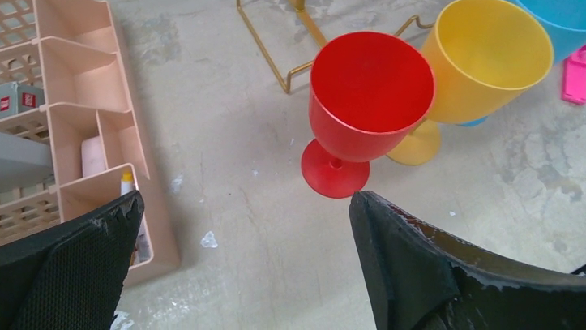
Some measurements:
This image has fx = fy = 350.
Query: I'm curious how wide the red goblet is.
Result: 0.076 m
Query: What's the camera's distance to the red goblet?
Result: 0.278 m
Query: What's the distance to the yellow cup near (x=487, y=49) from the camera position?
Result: 0.292 m
